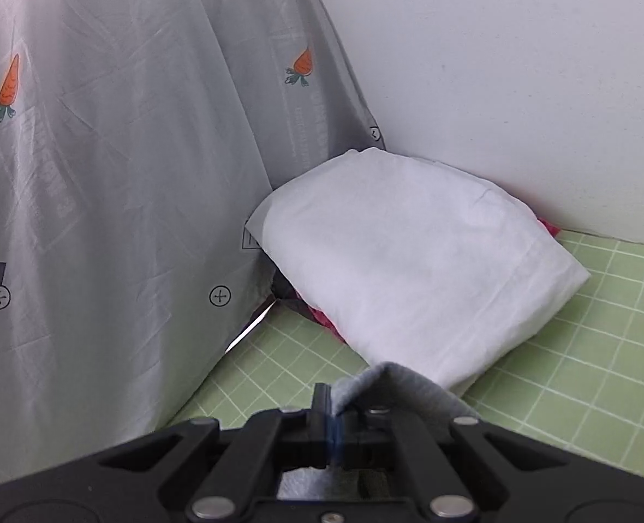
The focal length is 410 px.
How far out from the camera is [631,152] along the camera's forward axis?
28.6cm

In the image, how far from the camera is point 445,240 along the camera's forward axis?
0.356 meters

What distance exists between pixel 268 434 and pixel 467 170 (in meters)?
0.468

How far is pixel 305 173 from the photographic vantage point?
0.528 metres

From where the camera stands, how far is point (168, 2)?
0.354 metres

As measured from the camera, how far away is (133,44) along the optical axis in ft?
1.154

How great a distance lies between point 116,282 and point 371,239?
277 mm

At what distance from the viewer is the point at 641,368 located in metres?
0.245

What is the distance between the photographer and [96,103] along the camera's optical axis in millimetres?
350

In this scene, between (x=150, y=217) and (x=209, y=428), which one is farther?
(x=150, y=217)

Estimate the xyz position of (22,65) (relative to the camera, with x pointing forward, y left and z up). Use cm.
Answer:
(29.2, 30.4, 20.5)

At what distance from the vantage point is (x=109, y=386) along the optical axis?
0.428m

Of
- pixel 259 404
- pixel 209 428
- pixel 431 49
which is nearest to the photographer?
pixel 209 428

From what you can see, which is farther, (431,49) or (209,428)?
(431,49)

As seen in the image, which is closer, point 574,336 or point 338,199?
point 574,336

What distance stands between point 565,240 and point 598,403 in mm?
214

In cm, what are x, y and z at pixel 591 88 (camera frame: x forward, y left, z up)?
(27.9, -23.7, 16.0)

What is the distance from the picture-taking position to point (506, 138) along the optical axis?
1.304 feet

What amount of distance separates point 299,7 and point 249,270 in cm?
34.6

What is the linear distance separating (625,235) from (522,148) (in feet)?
0.488

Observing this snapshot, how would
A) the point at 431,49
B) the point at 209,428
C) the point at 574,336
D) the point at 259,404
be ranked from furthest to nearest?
the point at 259,404 → the point at 431,49 → the point at 574,336 → the point at 209,428

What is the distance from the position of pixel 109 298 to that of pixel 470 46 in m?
0.463

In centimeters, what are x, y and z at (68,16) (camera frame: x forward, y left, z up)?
(30.5, 26.5, 26.1)
